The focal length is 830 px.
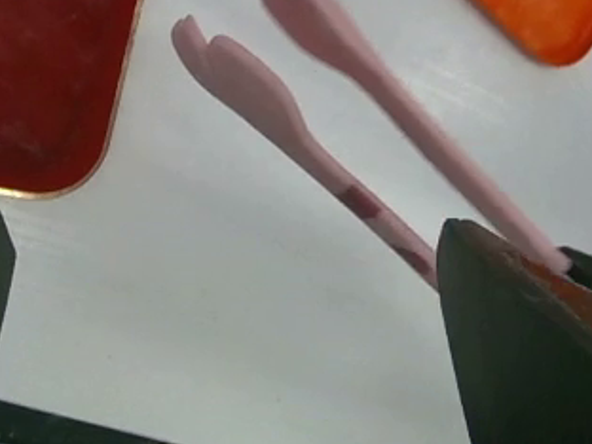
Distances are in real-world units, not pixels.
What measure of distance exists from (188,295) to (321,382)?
0.316ft

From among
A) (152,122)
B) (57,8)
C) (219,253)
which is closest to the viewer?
(57,8)

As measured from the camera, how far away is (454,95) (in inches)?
17.69

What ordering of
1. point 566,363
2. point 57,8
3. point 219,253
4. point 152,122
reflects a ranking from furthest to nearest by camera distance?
1. point 219,253
2. point 152,122
3. point 57,8
4. point 566,363

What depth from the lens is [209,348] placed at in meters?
0.430

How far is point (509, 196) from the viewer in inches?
18.90

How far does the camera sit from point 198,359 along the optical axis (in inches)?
16.88

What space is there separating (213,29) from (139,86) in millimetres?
45

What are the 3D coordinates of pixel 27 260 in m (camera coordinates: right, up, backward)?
(-0.125, -0.018, -0.379)

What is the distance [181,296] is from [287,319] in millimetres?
62

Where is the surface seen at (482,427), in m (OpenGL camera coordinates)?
(0.027, -0.030, -0.127)

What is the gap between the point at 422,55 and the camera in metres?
0.435

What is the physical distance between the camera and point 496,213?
1.510 feet

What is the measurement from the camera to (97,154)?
1.194 ft

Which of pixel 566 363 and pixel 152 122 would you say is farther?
pixel 152 122

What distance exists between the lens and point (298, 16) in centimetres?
23.5

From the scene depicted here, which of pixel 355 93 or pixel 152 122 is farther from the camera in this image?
pixel 355 93

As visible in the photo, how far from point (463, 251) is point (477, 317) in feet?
0.038

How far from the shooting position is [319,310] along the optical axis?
0.450 meters

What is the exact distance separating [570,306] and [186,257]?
320 mm

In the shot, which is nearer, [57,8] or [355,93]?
[57,8]

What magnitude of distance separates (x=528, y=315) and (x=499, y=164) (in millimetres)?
382

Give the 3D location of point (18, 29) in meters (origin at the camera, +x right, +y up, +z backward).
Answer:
(-0.122, 0.084, -0.347)
